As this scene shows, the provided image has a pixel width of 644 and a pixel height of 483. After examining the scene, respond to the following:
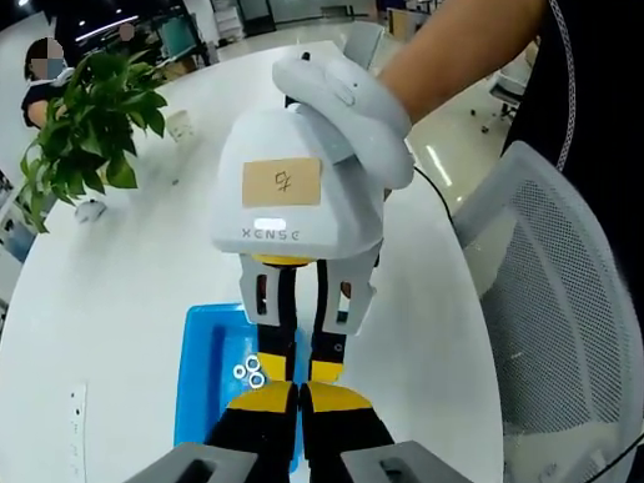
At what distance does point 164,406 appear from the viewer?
231 millimetres

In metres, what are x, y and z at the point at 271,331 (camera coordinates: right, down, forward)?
(-0.033, 0.059, 0.164)

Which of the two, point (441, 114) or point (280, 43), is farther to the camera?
point (280, 43)

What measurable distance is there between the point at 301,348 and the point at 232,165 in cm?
23.2

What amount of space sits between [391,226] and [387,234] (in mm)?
15

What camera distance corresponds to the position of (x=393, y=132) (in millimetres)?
75

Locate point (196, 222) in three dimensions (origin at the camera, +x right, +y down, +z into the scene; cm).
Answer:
(-20.8, -3.4, 40.5)

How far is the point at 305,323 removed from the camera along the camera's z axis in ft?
0.945

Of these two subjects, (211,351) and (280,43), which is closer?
(211,351)

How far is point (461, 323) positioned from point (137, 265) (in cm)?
48.8

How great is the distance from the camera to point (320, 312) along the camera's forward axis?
0.531 feet

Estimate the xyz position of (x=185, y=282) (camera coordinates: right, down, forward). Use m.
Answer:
(-0.194, 0.057, 0.337)

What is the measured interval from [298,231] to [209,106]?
2.814 ft

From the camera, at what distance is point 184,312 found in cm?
30.8

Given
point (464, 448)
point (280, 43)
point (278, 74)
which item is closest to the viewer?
point (278, 74)

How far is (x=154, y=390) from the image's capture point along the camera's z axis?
0.799 feet

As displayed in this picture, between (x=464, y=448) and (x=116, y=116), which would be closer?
(x=464, y=448)

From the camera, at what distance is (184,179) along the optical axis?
0.490 metres

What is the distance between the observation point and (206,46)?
1.189m

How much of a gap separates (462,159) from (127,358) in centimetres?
194.2

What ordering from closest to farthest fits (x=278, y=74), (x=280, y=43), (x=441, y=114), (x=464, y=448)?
(x=278, y=74) → (x=464, y=448) → (x=441, y=114) → (x=280, y=43)

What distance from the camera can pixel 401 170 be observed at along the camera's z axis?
7.8cm

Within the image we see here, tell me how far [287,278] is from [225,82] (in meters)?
1.041
